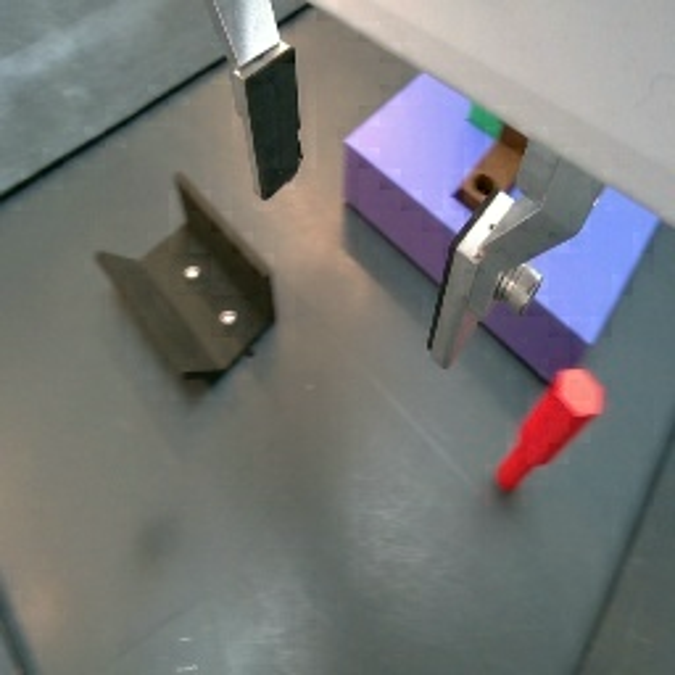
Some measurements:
Which is nearer to us in this shot, the spot at [615, 391] or the spot at [486, 533]? spot at [486, 533]
From the camera, how far is the spot at [515, 555] (mm)? Leave out the unit. 272
The spot at [46, 80] further away than the spot at [270, 354]? Yes or no? Yes
Say which is nearer to the lens: the spot at [660, 417] or the spot at [119, 159]. spot at [660, 417]
If you measured straight from the spot at [660, 417] to the spot at [615, 391] with a ruler, what would you get (mm)? Leave out the unit. 33
